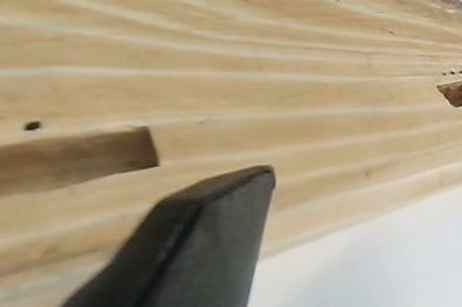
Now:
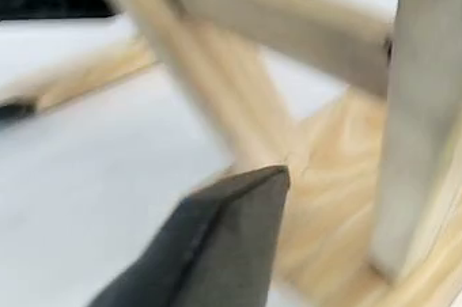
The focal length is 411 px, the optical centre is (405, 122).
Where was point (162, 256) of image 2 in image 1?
on the gripper
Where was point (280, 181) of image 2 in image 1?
on the gripper
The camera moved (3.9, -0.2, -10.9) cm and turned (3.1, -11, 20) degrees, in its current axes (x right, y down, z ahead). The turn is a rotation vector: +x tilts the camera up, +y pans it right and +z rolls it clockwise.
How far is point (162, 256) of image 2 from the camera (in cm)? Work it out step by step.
In image 1: it moves with the camera, so can't triangulate
Depth ≈ 6.0 cm
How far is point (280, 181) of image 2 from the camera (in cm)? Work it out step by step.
In image 1: it moves with the camera, so can't triangulate
Depth ≈ 9.5 cm
